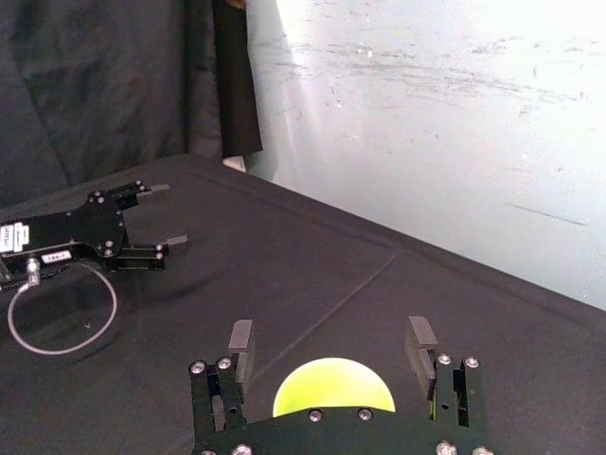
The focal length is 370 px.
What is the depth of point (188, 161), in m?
0.784
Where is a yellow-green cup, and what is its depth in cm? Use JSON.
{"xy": [333, 387], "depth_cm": 21.9}
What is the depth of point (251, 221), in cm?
55.7
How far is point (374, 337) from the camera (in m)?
0.354
